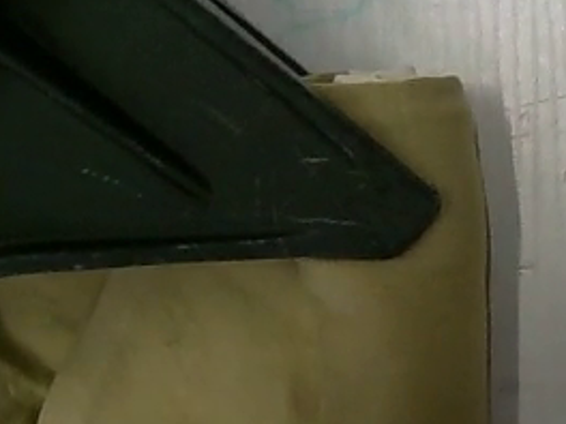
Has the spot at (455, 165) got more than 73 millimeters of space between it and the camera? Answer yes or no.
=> yes
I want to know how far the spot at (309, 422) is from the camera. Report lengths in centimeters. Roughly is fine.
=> 17 centimeters
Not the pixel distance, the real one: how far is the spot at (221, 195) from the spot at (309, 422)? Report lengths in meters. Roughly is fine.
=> 0.06 meters
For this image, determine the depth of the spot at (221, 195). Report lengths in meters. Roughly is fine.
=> 0.13 meters
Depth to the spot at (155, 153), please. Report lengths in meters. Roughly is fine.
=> 0.13 meters
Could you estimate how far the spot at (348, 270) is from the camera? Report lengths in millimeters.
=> 138 millimeters
